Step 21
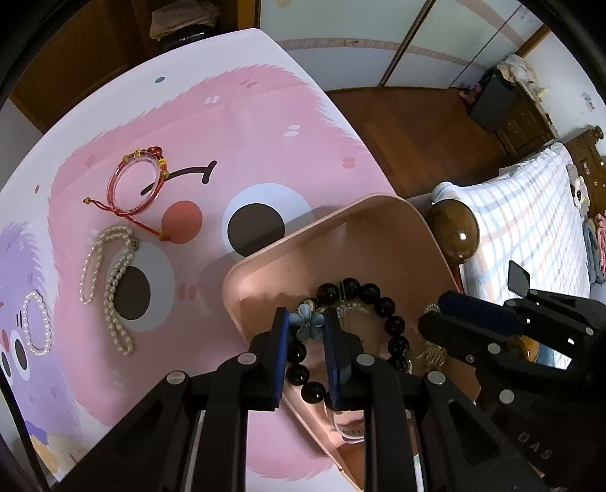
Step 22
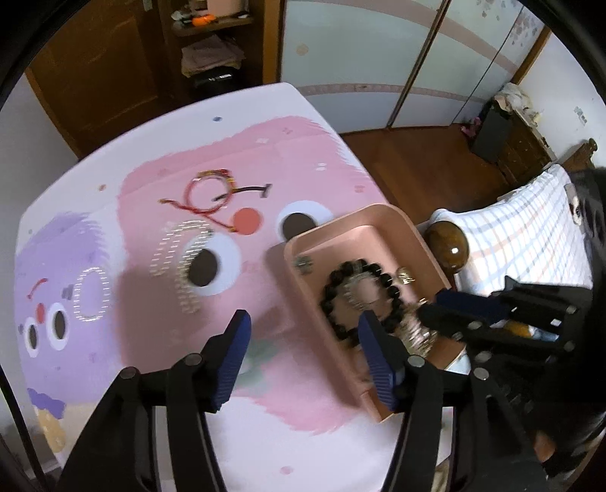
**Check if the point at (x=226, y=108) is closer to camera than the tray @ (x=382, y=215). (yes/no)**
no

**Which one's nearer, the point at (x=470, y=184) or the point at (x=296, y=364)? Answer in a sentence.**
Comparing the point at (x=470, y=184) and the point at (x=296, y=364), the smaller distance from the camera belongs to the point at (x=296, y=364).

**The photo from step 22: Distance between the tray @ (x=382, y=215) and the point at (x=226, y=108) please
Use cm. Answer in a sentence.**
The vector from the tray @ (x=382, y=215) to the point at (x=226, y=108) has a length of 30.7 centimeters.

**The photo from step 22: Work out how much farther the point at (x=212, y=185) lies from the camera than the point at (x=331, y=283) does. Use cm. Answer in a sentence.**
How much farther the point at (x=212, y=185) is than the point at (x=331, y=283) from the camera: 3.6 centimeters.

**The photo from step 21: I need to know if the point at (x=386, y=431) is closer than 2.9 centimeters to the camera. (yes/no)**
no

